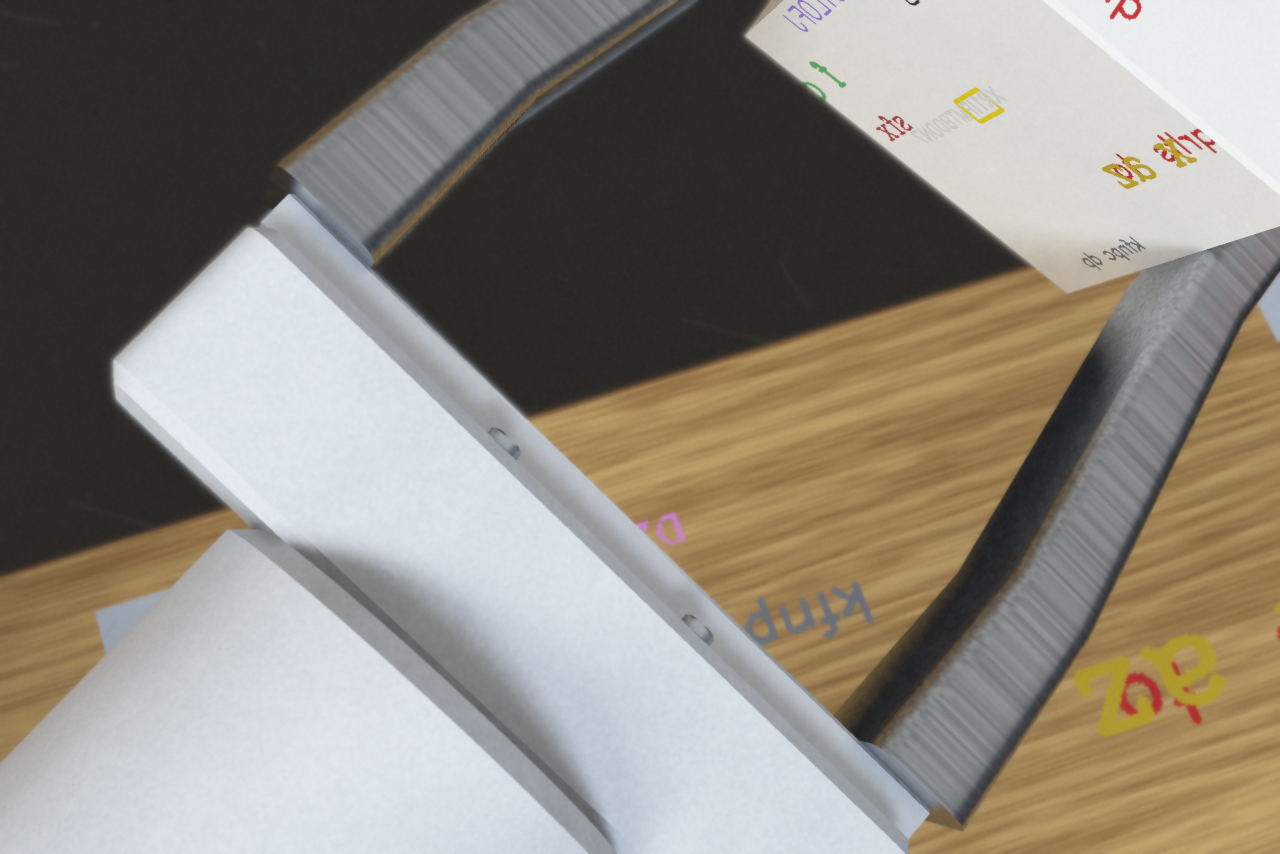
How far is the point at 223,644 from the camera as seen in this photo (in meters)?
0.23

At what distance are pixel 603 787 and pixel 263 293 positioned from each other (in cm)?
7.3

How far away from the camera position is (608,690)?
252 millimetres

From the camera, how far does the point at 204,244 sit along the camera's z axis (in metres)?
1.24

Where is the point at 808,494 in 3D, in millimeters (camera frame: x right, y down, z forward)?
(42, 17, 515)

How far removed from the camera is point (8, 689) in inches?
19.31

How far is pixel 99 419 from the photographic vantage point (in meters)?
1.19

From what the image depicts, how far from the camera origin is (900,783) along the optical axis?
10.61 inches

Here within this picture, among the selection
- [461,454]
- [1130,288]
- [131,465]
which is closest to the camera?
[461,454]

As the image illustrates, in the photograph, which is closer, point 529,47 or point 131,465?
point 529,47

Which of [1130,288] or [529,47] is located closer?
[529,47]

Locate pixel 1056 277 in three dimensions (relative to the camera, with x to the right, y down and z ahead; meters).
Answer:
(0.065, -0.023, 0.322)

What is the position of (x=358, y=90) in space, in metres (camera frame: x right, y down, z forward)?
(-0.176, -0.211, 1.286)

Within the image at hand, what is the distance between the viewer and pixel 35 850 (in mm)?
228

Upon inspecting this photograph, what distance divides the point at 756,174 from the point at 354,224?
1028 millimetres

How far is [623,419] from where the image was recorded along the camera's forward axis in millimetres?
523

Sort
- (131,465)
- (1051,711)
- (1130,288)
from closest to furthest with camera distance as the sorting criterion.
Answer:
(1130,288), (1051,711), (131,465)

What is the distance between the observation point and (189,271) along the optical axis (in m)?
1.23

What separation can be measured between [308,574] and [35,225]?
106.4 cm

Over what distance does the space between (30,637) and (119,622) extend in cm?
2.1

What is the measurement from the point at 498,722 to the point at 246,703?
1.32 inches

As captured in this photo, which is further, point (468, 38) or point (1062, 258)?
point (1062, 258)

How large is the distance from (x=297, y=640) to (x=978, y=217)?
14.0 centimetres
